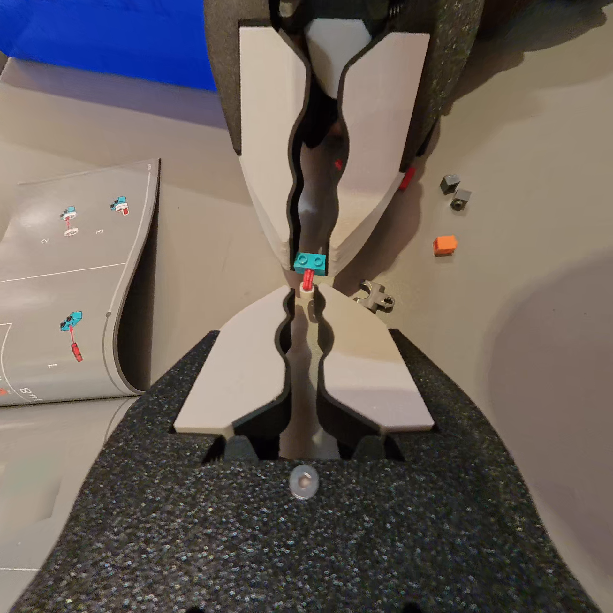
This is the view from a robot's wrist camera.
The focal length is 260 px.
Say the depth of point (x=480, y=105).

Around 17.5 cm.

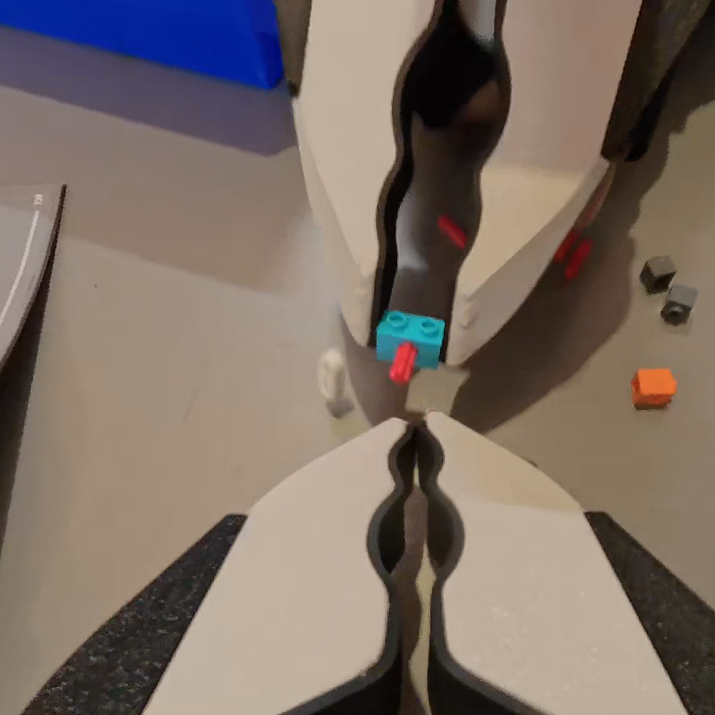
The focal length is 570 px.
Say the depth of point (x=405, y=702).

Around 13.4 cm.

